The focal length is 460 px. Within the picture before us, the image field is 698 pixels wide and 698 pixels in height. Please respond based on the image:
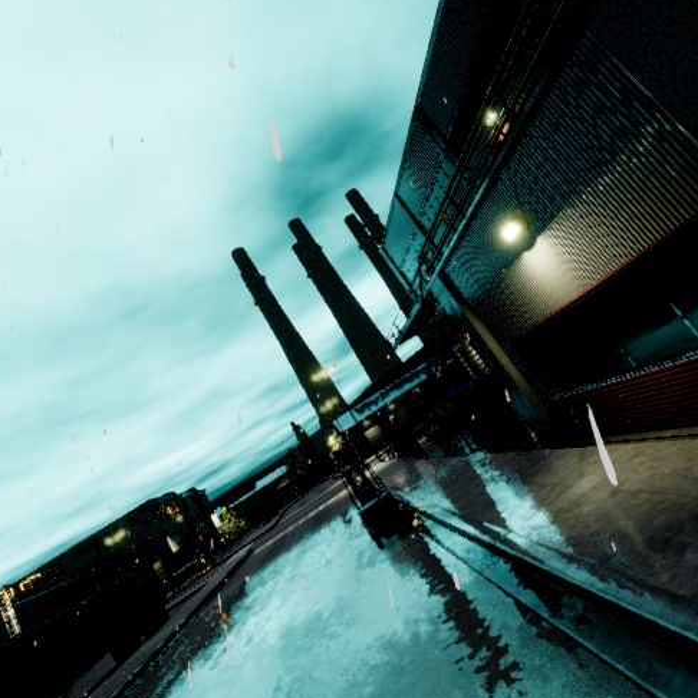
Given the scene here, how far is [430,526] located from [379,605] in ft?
10.3

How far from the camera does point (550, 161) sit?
656cm

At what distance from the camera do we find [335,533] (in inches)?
849

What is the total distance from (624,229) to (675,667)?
4.92 metres

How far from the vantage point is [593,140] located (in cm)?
573

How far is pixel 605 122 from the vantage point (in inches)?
215

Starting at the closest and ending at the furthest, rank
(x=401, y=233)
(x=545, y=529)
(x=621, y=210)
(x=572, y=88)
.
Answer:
(x=572, y=88), (x=621, y=210), (x=545, y=529), (x=401, y=233)

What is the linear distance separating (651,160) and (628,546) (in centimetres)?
435

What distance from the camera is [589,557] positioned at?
527 cm

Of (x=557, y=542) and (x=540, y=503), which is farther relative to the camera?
(x=540, y=503)

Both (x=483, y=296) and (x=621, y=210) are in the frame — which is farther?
(x=483, y=296)

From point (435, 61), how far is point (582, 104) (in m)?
17.1

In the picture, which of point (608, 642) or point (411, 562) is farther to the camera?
point (411, 562)

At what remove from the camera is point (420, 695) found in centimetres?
548

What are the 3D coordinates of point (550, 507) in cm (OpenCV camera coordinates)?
(316, 245, 735)

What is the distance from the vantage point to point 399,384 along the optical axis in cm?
7631

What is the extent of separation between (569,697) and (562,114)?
21.1 feet

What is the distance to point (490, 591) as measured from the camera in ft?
22.1

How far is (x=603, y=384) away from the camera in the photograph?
849 cm

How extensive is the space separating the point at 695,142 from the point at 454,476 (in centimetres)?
1186

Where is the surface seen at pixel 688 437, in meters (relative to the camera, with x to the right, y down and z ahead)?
(5.09, 1.29, 6.92)

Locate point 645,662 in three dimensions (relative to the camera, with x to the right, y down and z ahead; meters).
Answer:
(2.33, 2.44, 3.77)

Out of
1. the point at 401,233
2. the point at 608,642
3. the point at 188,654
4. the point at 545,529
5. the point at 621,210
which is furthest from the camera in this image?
the point at 401,233
